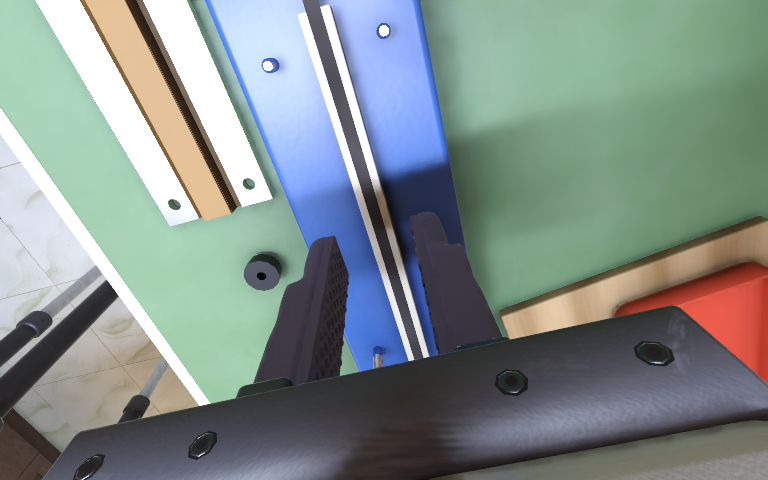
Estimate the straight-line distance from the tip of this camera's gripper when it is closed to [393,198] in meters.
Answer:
0.06

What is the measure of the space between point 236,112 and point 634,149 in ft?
0.83

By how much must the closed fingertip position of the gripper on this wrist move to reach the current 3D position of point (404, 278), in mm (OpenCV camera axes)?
(14, 20, 62)

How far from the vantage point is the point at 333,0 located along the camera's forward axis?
16.0 cm

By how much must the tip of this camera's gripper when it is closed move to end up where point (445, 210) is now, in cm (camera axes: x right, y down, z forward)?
(3.6, -1.9, 5.4)

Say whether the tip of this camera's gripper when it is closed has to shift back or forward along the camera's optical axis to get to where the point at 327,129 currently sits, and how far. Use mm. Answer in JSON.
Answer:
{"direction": "forward", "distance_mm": 32}

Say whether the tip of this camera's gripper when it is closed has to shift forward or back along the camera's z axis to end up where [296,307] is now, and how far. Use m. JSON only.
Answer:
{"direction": "back", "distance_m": 0.042}

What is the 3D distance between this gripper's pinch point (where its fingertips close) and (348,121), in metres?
0.06

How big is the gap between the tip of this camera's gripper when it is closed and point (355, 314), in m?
0.10

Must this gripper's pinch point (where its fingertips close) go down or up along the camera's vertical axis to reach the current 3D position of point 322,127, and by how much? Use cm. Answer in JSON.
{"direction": "up", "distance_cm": 5.8}

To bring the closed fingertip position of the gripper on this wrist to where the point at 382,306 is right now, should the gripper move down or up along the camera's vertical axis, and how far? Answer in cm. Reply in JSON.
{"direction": "down", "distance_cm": 3.9}

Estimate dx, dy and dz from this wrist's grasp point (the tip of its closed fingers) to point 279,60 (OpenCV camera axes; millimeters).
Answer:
(-45, -84, 17)

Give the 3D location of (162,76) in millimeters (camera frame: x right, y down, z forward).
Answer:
(-121, -89, 204)

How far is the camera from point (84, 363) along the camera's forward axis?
146.1cm

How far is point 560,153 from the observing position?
0.807 ft

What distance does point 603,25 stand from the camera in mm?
213

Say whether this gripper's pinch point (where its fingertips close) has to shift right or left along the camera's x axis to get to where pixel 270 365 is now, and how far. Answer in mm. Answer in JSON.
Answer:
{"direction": "left", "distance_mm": 26}

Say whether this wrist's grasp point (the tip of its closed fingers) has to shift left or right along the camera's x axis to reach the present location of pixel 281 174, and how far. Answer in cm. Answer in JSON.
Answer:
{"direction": "left", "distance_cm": 5.1}

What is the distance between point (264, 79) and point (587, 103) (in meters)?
0.19

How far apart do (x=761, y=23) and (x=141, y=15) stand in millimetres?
346
